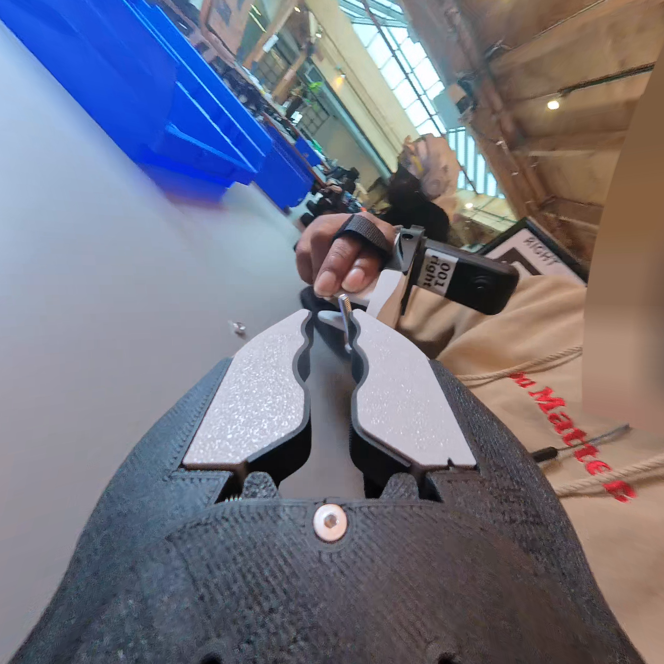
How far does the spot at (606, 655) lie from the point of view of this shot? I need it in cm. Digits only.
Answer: 3.9
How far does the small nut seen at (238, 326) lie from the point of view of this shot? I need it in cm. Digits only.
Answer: 24.3
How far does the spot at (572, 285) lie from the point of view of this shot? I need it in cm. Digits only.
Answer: 33.1
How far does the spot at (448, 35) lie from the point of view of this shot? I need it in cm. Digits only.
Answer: 370.9
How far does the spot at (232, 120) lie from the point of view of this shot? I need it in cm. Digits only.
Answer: 42.3
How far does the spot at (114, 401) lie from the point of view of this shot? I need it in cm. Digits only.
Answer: 13.6
